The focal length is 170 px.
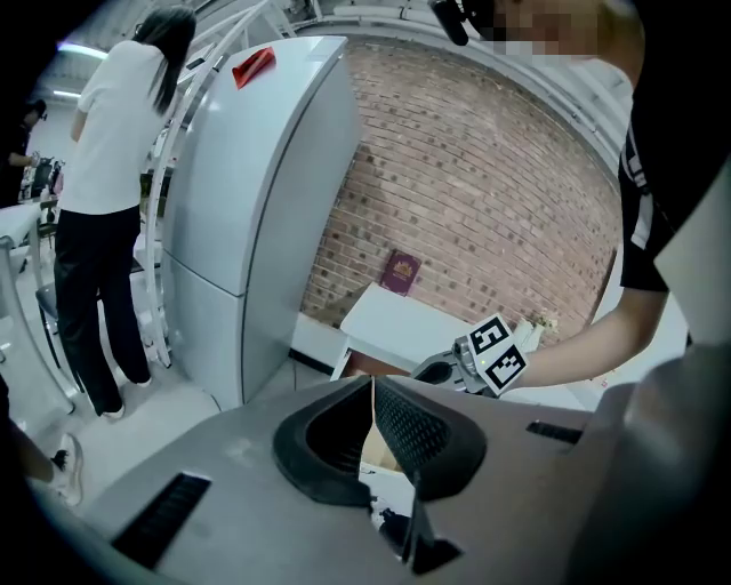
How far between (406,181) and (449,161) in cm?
26.7

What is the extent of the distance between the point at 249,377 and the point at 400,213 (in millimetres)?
1089

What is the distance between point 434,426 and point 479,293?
104.2cm

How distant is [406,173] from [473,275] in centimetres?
66.7

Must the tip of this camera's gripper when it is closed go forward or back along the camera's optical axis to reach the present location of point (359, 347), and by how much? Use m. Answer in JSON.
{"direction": "forward", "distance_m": 0.368}

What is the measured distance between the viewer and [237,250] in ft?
1.257

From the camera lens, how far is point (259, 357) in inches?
27.33

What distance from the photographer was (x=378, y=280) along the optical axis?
957mm

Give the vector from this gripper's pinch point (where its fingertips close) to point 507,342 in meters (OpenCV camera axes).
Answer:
(0.162, 0.007, 0.065)

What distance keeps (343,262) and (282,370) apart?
78.5 centimetres

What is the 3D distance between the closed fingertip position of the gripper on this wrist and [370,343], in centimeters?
30.8

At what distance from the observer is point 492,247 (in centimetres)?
82.5

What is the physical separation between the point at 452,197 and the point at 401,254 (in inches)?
16.47

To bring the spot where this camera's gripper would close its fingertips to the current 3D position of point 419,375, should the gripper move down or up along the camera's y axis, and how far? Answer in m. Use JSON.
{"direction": "down", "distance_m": 0.084}

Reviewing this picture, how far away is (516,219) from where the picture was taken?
76.2cm

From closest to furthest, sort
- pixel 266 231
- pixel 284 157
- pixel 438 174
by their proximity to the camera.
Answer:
pixel 284 157, pixel 266 231, pixel 438 174

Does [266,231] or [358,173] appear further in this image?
[358,173]

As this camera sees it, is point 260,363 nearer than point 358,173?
Yes

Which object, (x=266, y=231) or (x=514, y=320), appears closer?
(x=266, y=231)

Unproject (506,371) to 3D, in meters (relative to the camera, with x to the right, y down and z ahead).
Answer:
(0.177, 0.102, 0.177)

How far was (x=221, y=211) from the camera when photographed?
1.173 feet

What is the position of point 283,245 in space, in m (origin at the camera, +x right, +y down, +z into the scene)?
(-0.304, -0.172, 0.568)

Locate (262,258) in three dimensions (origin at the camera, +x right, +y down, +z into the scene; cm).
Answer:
(-33.0, -10.6, 47.9)

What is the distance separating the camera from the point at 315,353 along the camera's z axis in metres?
1.092

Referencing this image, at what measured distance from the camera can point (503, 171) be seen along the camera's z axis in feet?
2.307

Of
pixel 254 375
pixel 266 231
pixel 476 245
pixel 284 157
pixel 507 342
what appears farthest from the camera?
pixel 476 245

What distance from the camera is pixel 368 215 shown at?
34.34 inches
